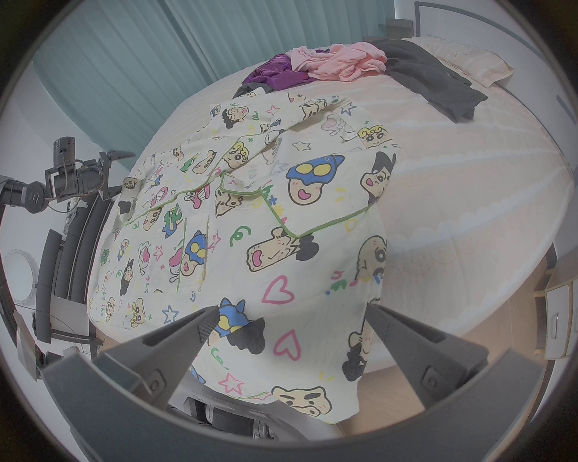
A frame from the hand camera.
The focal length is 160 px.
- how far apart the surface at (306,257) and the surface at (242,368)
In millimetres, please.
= 102
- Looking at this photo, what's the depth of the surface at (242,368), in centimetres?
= 9.4
